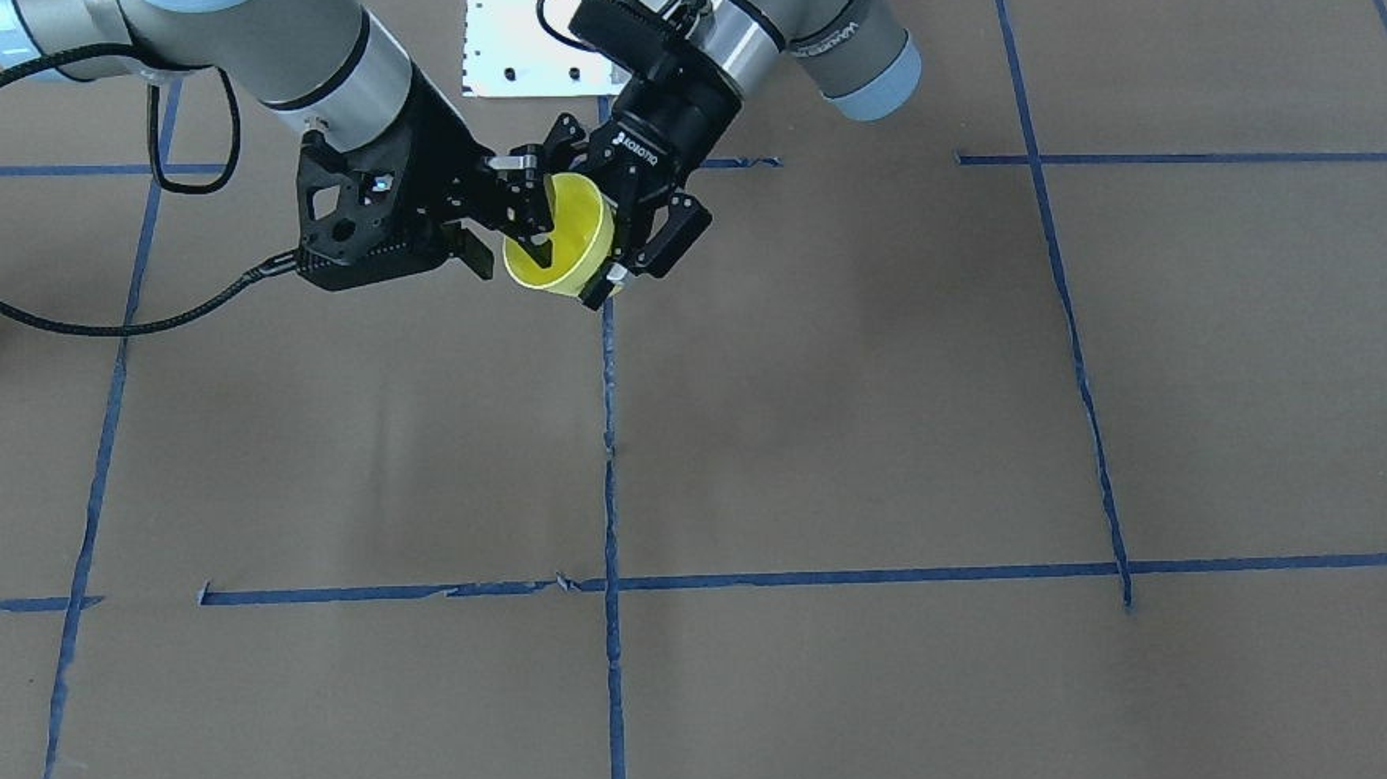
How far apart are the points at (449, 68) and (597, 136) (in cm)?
33.1
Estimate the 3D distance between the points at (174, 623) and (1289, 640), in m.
0.848
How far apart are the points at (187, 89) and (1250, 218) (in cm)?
99.0
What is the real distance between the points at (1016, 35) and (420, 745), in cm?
86.2
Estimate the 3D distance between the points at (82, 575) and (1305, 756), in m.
0.920
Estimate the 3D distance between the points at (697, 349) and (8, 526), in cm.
55.5
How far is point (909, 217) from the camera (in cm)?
99.0
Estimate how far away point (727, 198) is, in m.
0.994
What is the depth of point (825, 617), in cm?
83.2
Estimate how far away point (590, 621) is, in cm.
82.0
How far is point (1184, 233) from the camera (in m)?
1.000
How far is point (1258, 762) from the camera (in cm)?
80.4
